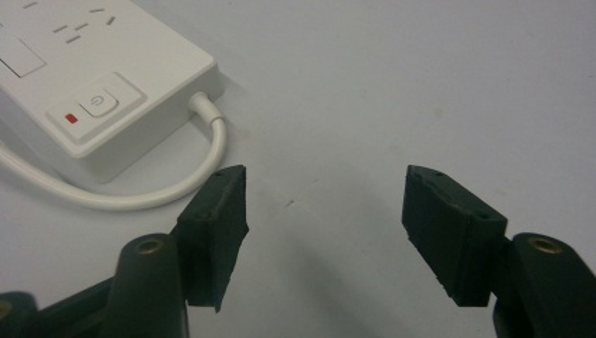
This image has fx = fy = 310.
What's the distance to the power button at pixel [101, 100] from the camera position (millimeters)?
approximately 144 mm
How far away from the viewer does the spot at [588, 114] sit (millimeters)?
approximately 193 mm
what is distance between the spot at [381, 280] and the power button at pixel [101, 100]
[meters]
approximately 0.155 m
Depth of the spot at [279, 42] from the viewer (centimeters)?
approximately 21.0 cm
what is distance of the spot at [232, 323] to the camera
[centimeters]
approximately 12.5 cm
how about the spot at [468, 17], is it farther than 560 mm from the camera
no
